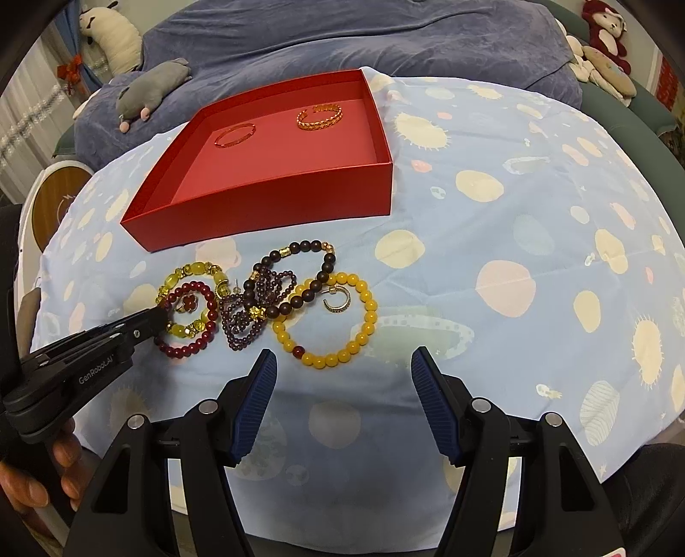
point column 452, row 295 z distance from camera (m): 0.161
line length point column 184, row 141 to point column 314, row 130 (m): 0.174
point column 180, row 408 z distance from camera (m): 0.146
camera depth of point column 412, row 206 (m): 0.198
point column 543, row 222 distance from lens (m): 0.178
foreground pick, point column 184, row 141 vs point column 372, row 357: point column 372, row 357
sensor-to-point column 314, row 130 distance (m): 0.272
